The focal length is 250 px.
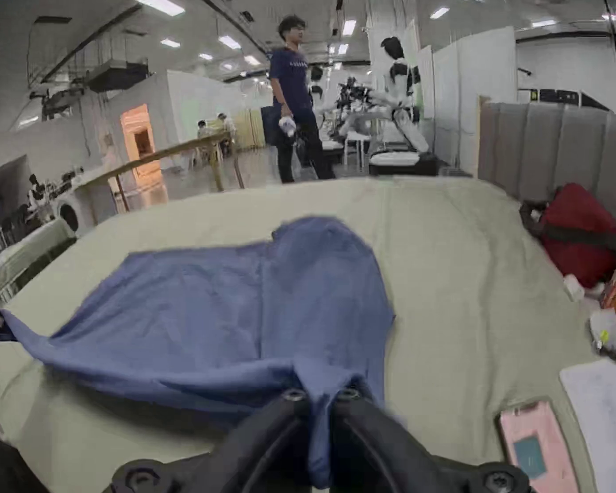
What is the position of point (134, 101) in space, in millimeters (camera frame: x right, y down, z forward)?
(-5039, -4336, 5444)

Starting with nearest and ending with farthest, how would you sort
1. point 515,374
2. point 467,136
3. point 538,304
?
point 515,374 → point 538,304 → point 467,136

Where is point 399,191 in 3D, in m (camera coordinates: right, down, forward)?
(0.307, -0.193, 0.808)

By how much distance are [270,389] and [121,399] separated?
257 mm

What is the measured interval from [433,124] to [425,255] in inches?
149.83

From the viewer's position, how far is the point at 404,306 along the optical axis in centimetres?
33.1

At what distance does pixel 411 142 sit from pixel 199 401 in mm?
2609

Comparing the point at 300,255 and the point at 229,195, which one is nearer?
the point at 300,255

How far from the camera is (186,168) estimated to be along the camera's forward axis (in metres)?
6.394

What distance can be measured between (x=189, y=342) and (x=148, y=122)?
7.999 metres

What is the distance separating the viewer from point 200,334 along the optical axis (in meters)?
0.324

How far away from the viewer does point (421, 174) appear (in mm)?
2184

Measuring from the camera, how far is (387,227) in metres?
0.558

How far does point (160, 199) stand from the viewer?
4.011 meters

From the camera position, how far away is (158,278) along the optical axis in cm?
47.2

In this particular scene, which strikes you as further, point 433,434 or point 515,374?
point 515,374

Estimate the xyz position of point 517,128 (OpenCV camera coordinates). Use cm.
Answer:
(66.6, -41.1, 57.0)

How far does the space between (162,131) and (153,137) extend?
38.2cm

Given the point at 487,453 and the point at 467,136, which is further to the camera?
the point at 467,136

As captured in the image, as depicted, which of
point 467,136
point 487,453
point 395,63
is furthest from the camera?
point 467,136

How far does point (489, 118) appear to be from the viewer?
0.732 m

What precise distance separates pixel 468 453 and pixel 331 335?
0.677ft

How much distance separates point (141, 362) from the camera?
0.277 m
